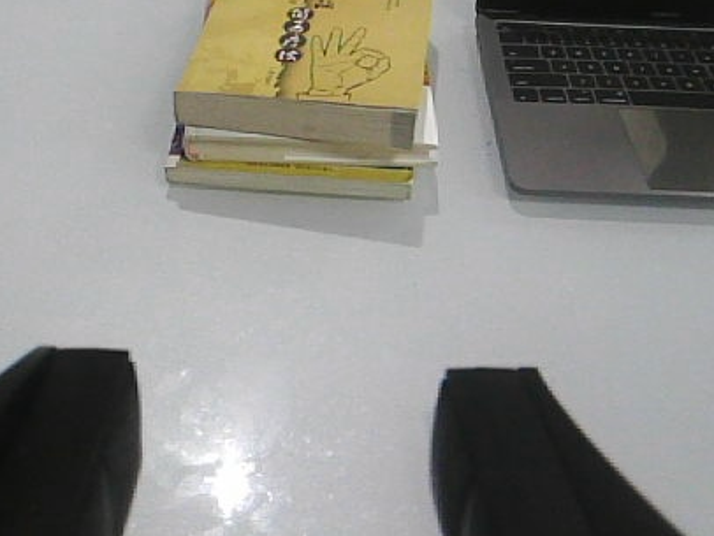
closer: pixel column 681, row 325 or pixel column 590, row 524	pixel column 590, row 524
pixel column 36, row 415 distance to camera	0.097 m
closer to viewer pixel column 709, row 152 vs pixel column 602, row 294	pixel column 602, row 294
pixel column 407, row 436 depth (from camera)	0.423 m
